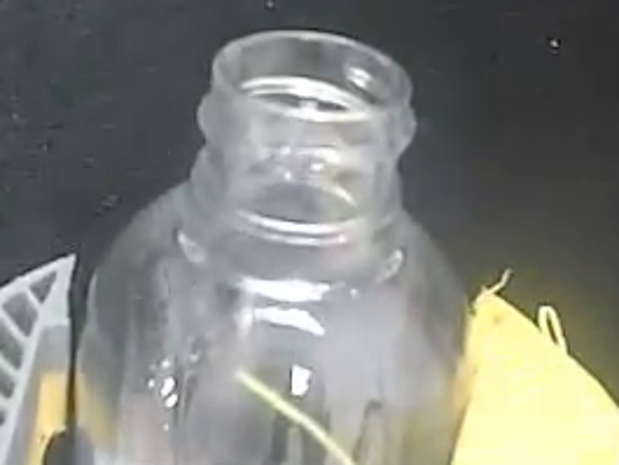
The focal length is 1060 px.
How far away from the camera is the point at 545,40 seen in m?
0.158

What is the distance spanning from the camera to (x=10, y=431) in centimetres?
10.1

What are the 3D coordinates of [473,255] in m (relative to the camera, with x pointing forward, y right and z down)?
(0.179, 0.027, 0.004)

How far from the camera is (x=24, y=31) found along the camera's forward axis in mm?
146

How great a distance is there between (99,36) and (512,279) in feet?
0.266

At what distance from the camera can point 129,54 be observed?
0.150 metres

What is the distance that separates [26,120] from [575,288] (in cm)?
9.6

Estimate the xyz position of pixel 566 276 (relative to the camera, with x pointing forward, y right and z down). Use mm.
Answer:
(184, 43, 7)

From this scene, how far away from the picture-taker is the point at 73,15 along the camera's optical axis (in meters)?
0.145

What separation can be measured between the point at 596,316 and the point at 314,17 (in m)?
0.077

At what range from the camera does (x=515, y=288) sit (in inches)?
7.25

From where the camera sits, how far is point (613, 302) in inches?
7.44

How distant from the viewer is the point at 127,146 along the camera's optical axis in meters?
0.158

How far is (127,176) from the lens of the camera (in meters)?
0.161

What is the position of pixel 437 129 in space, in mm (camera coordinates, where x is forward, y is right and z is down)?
(164, 20, -16)
